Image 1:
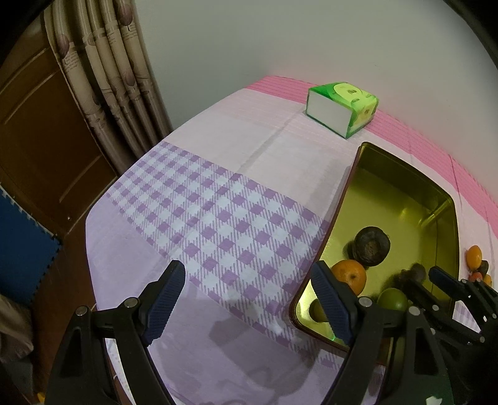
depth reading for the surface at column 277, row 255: 187 mm
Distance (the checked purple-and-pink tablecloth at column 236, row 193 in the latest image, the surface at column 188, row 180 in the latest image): 72 mm
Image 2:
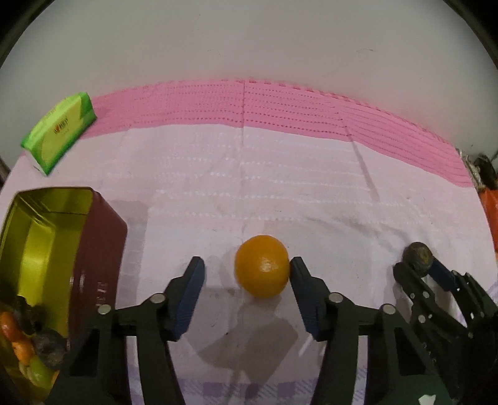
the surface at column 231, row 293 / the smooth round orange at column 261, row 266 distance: 37 mm
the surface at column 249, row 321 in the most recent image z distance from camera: 116 mm
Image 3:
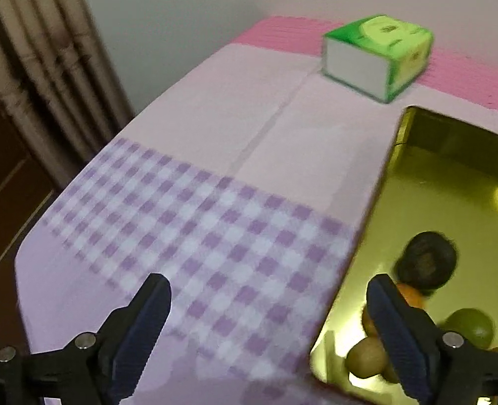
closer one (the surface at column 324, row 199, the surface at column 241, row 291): the surface at column 241, row 291
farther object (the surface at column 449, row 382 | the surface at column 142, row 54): the surface at column 142, row 54
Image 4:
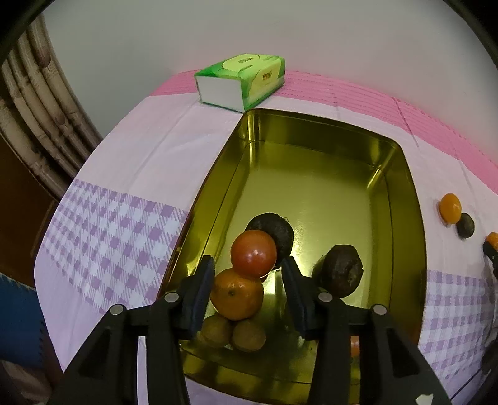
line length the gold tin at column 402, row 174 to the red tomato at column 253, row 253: 167 mm
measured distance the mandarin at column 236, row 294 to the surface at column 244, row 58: 336 mm
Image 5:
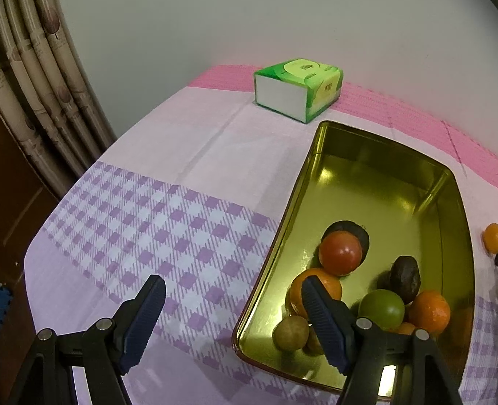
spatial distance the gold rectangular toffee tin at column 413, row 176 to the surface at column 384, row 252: 114 mm
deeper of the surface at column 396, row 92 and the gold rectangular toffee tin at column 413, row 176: the surface at column 396, row 92
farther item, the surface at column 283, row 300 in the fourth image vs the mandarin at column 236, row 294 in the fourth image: the surface at column 283, row 300 in the fourth image
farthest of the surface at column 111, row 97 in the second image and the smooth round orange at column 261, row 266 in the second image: the surface at column 111, row 97 in the second image
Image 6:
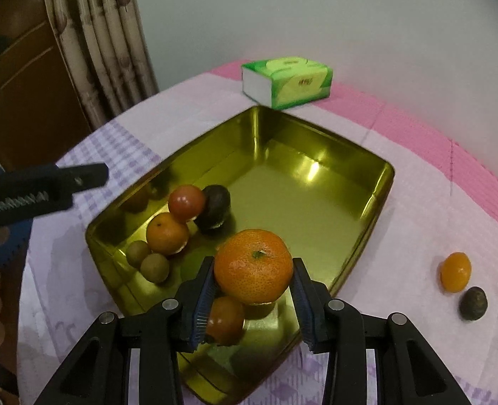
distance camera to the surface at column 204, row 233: 196 mm
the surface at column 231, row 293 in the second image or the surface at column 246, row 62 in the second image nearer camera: the surface at column 231, row 293 in the second image
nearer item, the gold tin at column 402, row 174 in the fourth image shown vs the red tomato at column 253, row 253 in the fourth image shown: the red tomato
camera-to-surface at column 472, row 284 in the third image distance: 179 mm
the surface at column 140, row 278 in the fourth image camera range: 152 mm
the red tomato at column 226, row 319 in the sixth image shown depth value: 124 mm
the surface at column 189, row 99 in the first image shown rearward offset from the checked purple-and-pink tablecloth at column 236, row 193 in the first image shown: 525 mm
